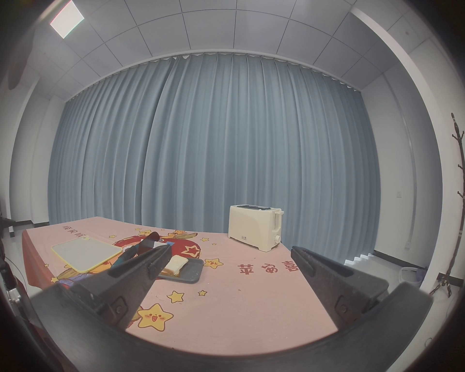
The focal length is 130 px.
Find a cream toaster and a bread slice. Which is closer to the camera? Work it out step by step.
Cream toaster: pixel (254, 225), depth ≈ 48.3 cm
Bread slice: pixel (176, 262), depth ≈ 29.9 cm
Comparison: 29.9 < 48.3
Closer to the camera: bread slice
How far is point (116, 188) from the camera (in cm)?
111.6
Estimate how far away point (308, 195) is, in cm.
116.7
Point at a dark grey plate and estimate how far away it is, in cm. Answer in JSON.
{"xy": [189, 274], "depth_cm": 27.6}
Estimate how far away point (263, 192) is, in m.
1.164
